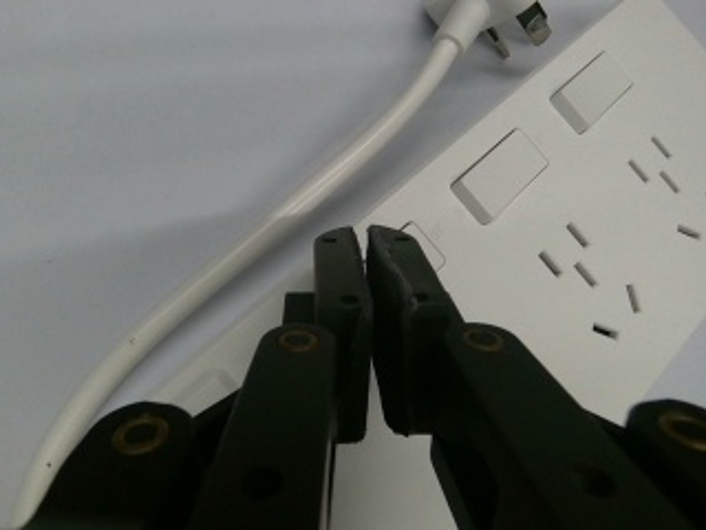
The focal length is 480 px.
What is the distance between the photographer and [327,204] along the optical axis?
0.468 ft

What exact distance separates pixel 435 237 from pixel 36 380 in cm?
10.6

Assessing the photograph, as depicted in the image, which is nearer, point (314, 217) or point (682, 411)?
point (682, 411)

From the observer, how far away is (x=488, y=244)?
126mm

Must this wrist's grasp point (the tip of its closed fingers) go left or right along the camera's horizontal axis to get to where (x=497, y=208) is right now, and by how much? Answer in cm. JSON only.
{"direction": "right", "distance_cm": 3.4}

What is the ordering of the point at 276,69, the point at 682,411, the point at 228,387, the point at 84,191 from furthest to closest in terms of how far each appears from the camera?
the point at 276,69 → the point at 84,191 → the point at 228,387 → the point at 682,411

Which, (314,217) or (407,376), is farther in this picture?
(314,217)

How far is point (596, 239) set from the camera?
0.135 meters

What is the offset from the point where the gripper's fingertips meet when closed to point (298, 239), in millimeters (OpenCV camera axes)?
(-20, -9, 26)

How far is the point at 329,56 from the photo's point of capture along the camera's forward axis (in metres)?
0.154

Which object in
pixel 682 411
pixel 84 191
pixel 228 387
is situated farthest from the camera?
pixel 84 191

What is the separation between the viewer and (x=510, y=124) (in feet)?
0.444

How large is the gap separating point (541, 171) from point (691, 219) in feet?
0.165

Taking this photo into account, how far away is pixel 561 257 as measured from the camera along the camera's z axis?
130 mm

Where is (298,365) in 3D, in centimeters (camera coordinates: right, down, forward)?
(-0.8, 1.4, 6.7)

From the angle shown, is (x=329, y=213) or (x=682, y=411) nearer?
(x=682, y=411)

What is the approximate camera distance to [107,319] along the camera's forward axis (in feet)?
0.397

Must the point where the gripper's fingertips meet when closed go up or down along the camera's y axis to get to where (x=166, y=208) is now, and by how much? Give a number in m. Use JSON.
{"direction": "up", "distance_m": 0.018}

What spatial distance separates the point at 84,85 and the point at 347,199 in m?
0.082

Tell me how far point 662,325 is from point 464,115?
0.086 meters

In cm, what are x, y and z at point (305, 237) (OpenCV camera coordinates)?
(-1.4, -0.8, 13.9)

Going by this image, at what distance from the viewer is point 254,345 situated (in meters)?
0.098

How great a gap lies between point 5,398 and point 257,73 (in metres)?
0.112

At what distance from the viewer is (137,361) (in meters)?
0.118

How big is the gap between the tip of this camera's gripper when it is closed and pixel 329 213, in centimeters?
3.7

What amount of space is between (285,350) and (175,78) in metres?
0.105

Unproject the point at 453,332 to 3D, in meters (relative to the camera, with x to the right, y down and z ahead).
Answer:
(0.016, 0.011, 0.077)
